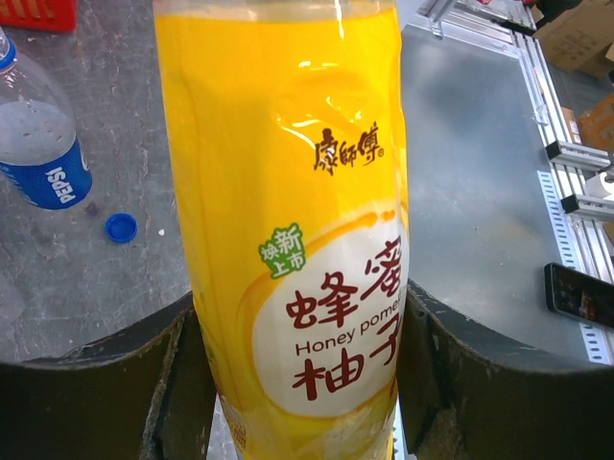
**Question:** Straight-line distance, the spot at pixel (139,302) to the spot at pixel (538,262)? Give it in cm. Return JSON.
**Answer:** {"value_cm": 58.2}

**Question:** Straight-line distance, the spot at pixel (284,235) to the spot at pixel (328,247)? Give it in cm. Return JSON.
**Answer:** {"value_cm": 0.9}

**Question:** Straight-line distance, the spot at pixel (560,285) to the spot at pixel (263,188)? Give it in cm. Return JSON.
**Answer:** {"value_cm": 65.3}

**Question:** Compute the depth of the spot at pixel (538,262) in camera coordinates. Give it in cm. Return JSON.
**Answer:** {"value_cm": 59.8}

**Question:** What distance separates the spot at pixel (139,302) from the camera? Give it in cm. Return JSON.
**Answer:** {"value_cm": 38.4}

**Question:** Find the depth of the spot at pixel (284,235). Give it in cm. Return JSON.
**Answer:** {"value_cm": 7.0}

